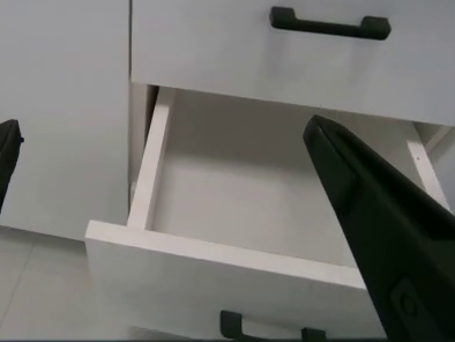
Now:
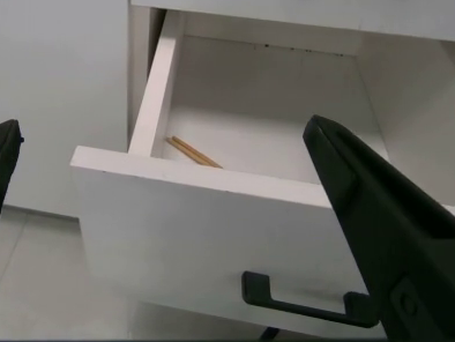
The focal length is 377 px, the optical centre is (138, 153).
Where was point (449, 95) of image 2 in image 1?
[398, 157]
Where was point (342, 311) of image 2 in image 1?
[300, 340]
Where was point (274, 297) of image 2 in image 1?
[244, 332]
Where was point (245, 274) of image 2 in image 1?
[222, 313]
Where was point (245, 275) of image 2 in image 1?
[222, 314]
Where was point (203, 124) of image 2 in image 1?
[194, 168]
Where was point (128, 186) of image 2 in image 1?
[130, 253]
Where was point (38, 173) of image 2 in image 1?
[47, 206]
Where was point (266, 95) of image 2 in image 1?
[250, 140]
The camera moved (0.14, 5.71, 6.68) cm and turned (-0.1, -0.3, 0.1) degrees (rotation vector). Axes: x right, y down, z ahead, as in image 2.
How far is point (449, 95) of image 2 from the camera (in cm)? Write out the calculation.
Match in image 1: (398, 157)
Lens distortion: too large to triangulate
Estimated depth ≈ 34.8 cm
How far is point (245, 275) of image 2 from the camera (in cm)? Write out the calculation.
Match in image 1: (222, 314)
Lens distortion: small
Corrected for the turn = (222, 314) rotated by (0.1, 0.3, -0.1) degrees = (224, 313)
Disparity in y = 313 - 275 = 38 px
Pixels from centre = 313 - 153 = 160 px
Depth = (focal length · move down - pixels from centre · move ahead) / disparity = (377 · 5.71 - 160 · 6.68) / 38 = (2152.67 - 1068.8) / 38 = 1083.87 / 38 = 28.5 cm
